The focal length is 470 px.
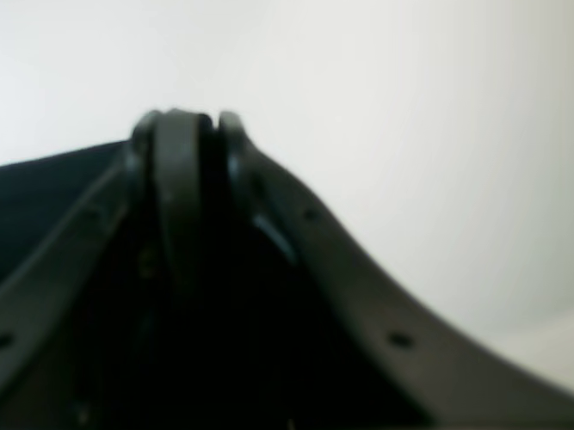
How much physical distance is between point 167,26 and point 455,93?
13.6cm

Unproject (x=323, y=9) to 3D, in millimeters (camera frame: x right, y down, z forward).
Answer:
(16, -97, 221)

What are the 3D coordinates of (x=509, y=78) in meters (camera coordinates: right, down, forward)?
(0.103, -0.065, 0.239)

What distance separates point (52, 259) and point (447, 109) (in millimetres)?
200

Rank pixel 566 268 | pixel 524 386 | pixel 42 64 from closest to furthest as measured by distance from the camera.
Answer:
pixel 524 386, pixel 42 64, pixel 566 268

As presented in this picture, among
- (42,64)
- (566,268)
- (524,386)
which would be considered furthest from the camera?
(566,268)

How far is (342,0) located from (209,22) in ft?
0.22

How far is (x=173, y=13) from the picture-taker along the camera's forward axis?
20.0cm

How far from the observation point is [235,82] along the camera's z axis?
20.2 cm

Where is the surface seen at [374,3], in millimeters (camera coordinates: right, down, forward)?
(41, -102, 228)

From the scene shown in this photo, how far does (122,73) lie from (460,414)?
18.2 cm

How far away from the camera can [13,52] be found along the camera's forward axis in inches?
6.98

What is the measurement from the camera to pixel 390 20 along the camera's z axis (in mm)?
229

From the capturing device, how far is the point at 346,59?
0.718 ft

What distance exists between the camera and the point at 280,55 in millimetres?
210

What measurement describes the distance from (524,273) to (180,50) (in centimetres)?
17.5

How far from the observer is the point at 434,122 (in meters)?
0.22

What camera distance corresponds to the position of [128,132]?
0.18 meters

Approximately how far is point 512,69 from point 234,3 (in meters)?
0.14

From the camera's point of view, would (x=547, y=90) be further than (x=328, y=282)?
Yes

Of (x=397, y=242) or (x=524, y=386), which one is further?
(x=397, y=242)

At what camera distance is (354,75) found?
0.22 metres
